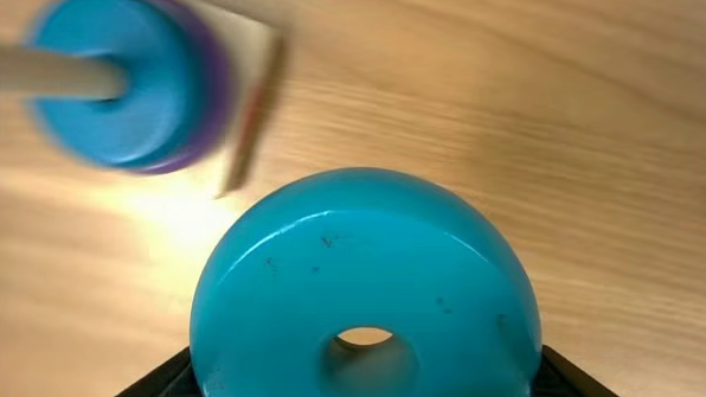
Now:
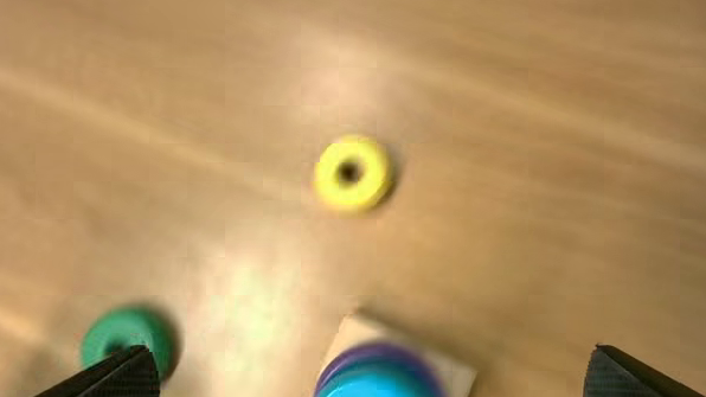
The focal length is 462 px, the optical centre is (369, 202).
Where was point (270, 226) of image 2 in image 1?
out of view
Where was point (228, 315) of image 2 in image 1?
out of view
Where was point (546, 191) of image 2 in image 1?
out of view
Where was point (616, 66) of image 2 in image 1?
out of view
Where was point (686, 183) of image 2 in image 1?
out of view
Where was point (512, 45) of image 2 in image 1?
out of view
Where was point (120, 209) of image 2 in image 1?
out of view
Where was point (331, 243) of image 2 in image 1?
out of view
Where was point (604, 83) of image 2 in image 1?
out of view
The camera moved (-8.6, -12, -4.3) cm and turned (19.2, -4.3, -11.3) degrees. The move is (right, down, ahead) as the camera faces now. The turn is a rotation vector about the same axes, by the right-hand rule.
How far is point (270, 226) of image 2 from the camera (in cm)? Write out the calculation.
Match in image 1: out of view, so can't triangulate
Depth ≈ 31.3 cm
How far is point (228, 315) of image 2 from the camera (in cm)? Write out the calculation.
Match in image 1: out of view, so can't triangulate
Depth ≈ 30.8 cm
